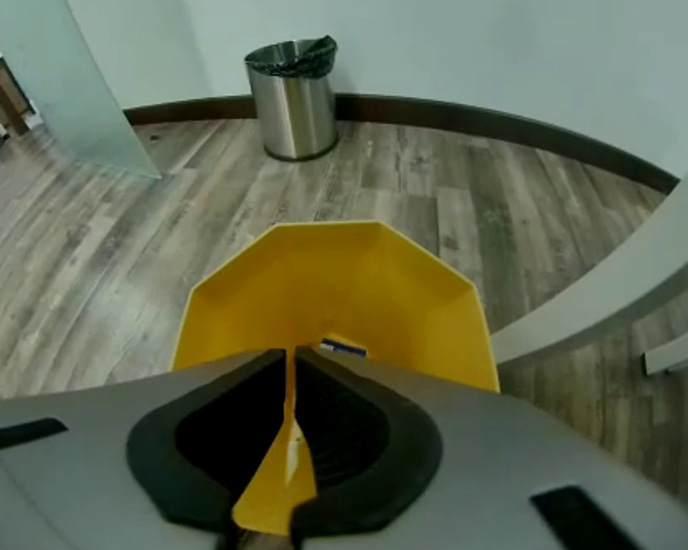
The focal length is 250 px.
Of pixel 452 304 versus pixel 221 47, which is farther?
pixel 221 47

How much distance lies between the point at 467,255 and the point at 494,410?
545mm

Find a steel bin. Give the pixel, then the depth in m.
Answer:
(296, 98), 0.509 m

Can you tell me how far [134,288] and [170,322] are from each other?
15.2 centimetres

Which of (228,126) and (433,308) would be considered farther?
(228,126)

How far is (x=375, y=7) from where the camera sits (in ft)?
1.485

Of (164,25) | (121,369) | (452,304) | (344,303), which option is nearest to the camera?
(452,304)

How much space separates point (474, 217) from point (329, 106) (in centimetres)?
48.4

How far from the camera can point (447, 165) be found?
0.683 metres

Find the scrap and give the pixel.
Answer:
(342, 347)

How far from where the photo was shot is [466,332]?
195mm

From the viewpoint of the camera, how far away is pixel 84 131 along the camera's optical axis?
505mm

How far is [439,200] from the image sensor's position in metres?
0.619

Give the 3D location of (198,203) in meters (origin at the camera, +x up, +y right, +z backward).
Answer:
(0.189, -0.401, -0.592)

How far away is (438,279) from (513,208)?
1.919 ft

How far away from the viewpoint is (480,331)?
178 millimetres

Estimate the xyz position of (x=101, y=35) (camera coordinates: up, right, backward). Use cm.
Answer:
(97.4, -98.2, -41.3)

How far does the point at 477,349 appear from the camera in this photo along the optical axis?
0.180 m

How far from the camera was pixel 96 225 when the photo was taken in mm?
543
